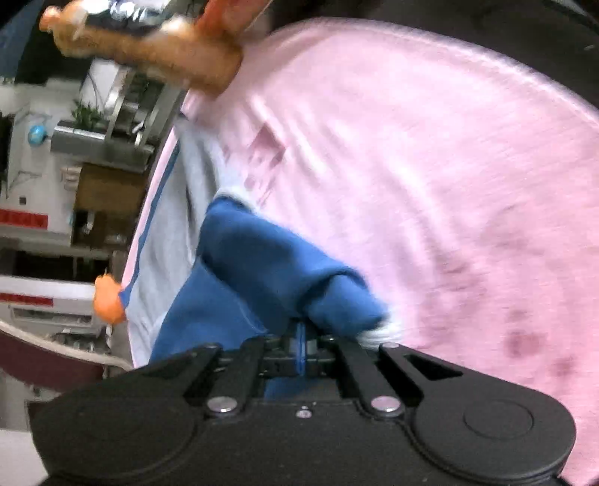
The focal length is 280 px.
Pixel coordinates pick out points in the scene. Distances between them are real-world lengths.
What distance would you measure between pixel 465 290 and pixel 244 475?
0.386 feet

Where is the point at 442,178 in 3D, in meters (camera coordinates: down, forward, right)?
(-0.040, 0.125, 0.070)

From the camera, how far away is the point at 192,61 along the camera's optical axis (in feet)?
0.86

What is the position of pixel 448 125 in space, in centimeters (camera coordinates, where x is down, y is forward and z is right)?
(-7.1, 12.3, 7.7)

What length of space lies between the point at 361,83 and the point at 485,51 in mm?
91

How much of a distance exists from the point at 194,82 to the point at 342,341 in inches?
14.19

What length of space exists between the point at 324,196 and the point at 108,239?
264.6 cm

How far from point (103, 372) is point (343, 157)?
776 millimetres

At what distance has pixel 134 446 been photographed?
36 mm

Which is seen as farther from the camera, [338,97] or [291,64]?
[291,64]

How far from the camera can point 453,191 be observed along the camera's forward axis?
12.1cm

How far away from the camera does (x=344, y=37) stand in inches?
7.05

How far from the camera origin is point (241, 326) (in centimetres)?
19.5

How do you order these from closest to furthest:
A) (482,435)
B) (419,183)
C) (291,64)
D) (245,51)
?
(482,435) → (419,183) → (291,64) → (245,51)

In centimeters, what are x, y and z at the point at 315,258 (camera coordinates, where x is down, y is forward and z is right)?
(0.0, 14.8, 0.6)

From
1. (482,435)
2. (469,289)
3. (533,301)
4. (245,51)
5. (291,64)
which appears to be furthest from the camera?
(245,51)

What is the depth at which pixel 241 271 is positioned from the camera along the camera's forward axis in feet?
0.61

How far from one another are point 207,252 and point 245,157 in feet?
0.34

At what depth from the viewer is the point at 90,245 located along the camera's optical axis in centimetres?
203.6

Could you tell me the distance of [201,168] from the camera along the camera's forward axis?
0.29m

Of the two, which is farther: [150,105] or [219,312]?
[150,105]

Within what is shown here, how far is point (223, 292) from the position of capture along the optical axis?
20.7 centimetres

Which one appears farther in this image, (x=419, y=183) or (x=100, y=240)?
(x=100, y=240)
